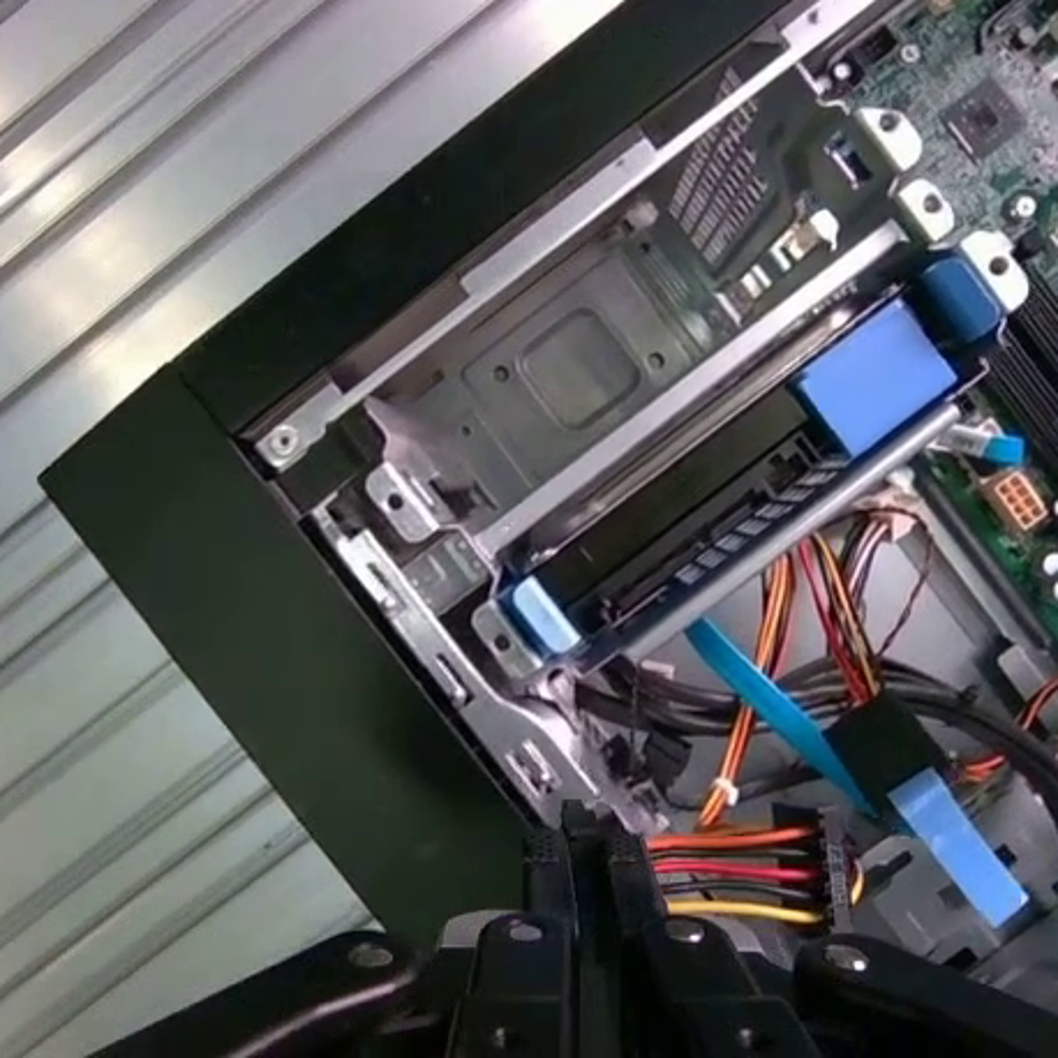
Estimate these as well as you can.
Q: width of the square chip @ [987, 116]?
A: 2.3 cm
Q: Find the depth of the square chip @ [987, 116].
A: 31.7 cm
